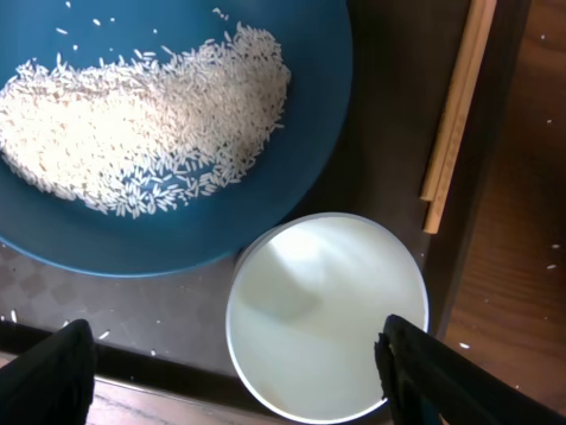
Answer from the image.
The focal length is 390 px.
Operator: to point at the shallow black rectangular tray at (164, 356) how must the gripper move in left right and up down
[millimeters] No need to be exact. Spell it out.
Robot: left: thirty-eight millimetres and down: ninety-five millimetres
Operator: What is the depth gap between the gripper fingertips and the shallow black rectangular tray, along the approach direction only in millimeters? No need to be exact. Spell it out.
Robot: ninety-three millimetres
